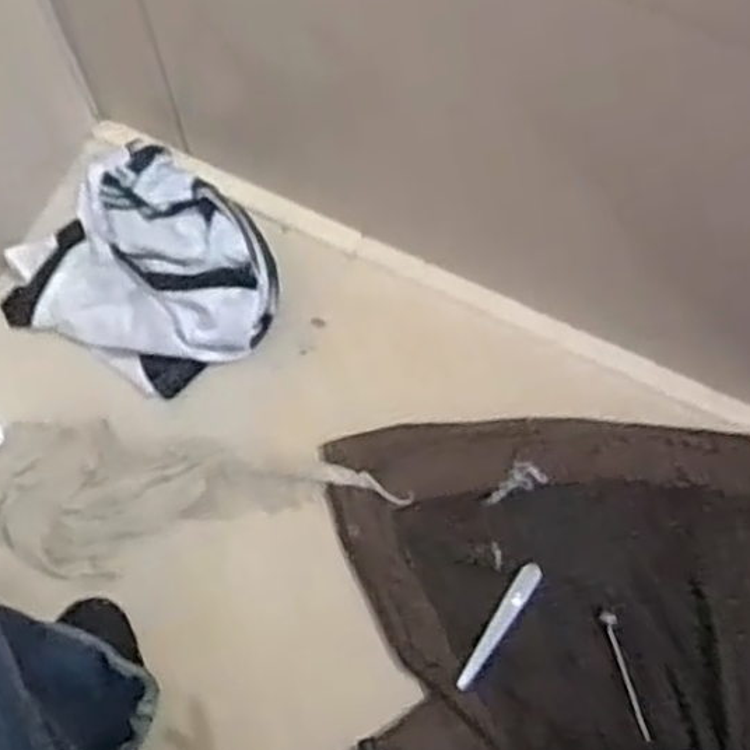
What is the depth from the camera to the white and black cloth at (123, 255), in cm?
91.6
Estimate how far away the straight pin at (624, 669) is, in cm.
83.3
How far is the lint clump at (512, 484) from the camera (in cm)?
87.8
